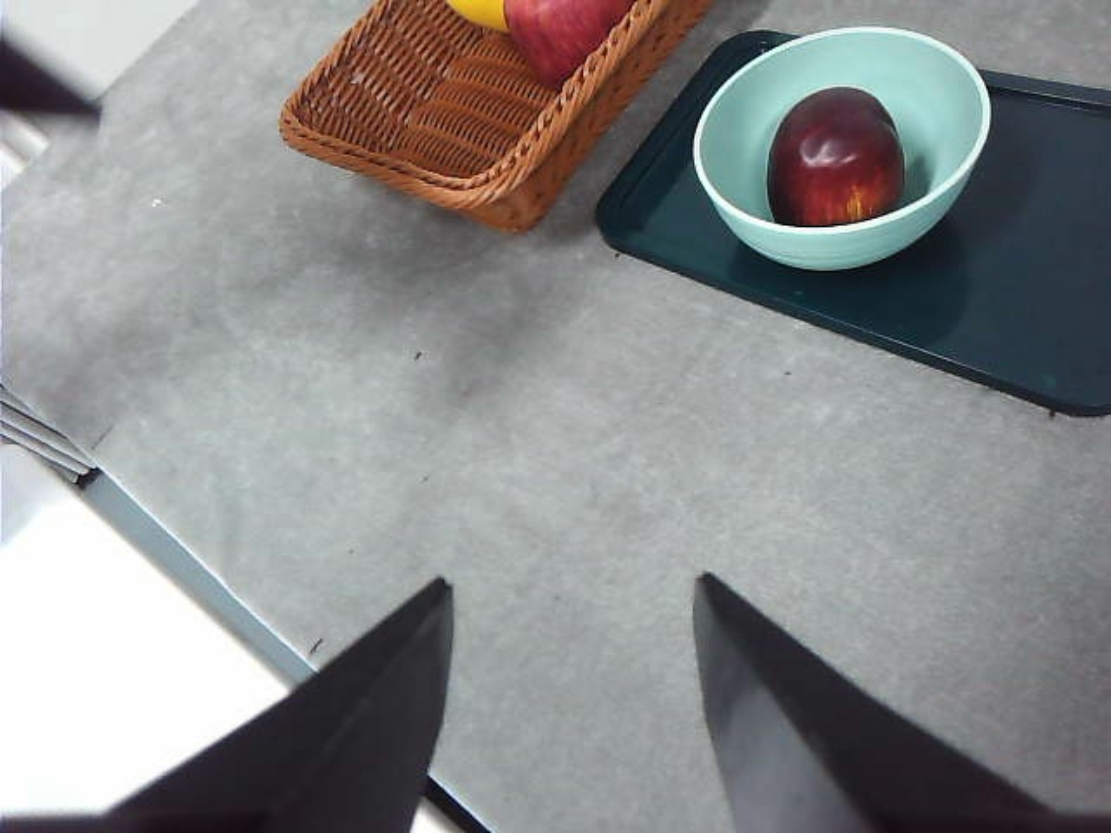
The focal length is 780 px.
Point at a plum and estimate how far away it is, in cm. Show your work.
Position in the image: (834, 157)
Opposite edges: (769, 157), (901, 157)
Apparent span = 901 − 769 = 132 px
Actual span ≈ 5.4 cm
Distance = focal length × actual span / apparent span = 780 × 5.4 / 132 = 31.9 cm
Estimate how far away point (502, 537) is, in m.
0.360
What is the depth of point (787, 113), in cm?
35.3
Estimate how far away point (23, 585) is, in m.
0.445
